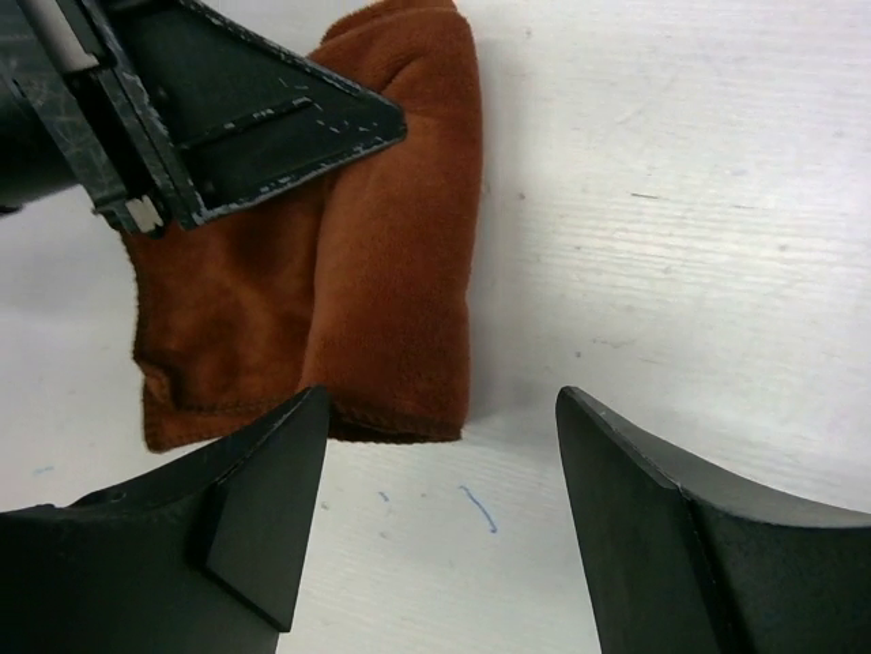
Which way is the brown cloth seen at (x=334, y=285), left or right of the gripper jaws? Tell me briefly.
The brown cloth seen at (x=334, y=285)? left.
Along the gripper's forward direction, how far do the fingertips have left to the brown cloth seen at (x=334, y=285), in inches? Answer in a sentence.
That'd be 1.8 inches.
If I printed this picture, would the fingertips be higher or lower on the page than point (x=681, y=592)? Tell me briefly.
In the picture, the fingertips appear higher than point (x=681, y=592).
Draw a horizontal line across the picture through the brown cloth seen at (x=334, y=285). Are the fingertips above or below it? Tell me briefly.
In the picture, the fingertips are below the brown cloth seen at (x=334, y=285).
